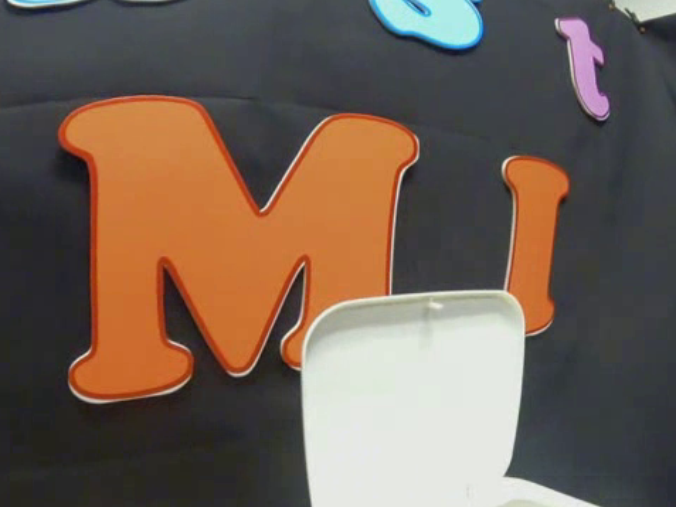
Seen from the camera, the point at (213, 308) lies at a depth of 42.4 centimetres.
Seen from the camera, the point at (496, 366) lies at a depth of 37.3 centimetres.
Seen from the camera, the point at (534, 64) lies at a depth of 69.0 centimetres.
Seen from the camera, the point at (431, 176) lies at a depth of 56.1 centimetres.
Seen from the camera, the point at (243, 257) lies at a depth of 43.9 centimetres.
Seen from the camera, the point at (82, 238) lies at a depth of 36.7 centimetres.
